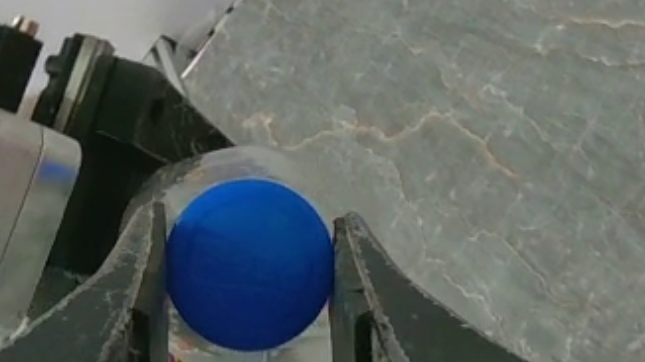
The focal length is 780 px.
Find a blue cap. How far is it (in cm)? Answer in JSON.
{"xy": [250, 264], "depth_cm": 13.1}
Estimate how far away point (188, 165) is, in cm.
21.9
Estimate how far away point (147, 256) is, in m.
0.118
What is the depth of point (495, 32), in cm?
46.9
